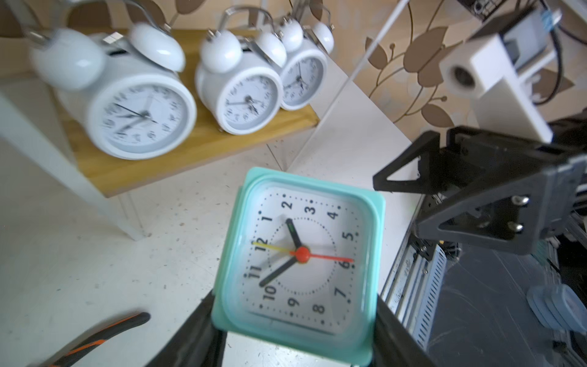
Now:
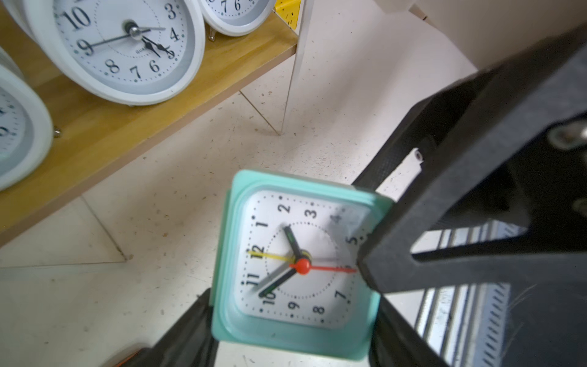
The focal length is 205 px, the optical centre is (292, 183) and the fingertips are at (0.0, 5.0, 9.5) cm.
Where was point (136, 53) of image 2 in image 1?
[242, 109]
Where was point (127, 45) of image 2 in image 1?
[242, 105]
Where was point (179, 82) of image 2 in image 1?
[255, 127]
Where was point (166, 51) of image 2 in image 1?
[255, 111]
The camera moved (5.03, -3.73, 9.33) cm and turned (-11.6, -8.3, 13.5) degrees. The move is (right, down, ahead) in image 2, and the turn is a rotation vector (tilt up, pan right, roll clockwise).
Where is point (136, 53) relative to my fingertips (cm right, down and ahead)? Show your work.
In image 1: (242, 109)
Lens distortion: small
Without the rotation = (242, 109) rotated by (11.6, 8.3, -13.5) degrees = (248, 73)
Shift in x = 248 − 136 = 112 px
Pixels from centre = 248 − 292 = -44 px
Depth = (focal length × move right − pixels from centre × move ahead) ÷ shift = (205 × 5.03 − (-44) × 9.33) ÷ 112 = (1031.15 − (-410.52)) ÷ 112 = 1441.67 ÷ 112 = 12.9 cm
Right of the camera ≈ -9.8 cm
Down from the camera ≈ -7.7 cm
From the fingertips = (right, down, depth) − fingertips = (-9.8, -7.7, 12.9) − (0.0, 5.0, 9.5) = (-9.8, -12.7, 3.4) cm
Would the fingertips close on that exact spot? no
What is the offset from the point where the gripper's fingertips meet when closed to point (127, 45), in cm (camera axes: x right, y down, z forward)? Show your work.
In image 1: (242, 105)
Lens distortion: small
Without the rotation = (242, 105) rotated by (11.6, 8.3, -13.5) degrees = (246, 69)
Shift in x = 246 − 127 = 119 px
Pixels from centre = 246 − 292 = -46 px
Depth = (focal length × move right − pixels from centre × move ahead) ÷ shift = (205 × 5.03 − (-46) × 9.33) ÷ 119 = (1031.15 − (-429.18)) ÷ 119 = 1460.33 ÷ 119 = 12.3 cm
Right of the camera ≈ -9.9 cm
Down from the camera ≈ -7.8 cm
From the fingertips = (right, down, depth) − fingertips = (-9.9, -7.8, 12.3) − (0.0, 5.0, 9.5) = (-9.9, -12.8, 2.8) cm
Would the fingertips close on that exact spot? no
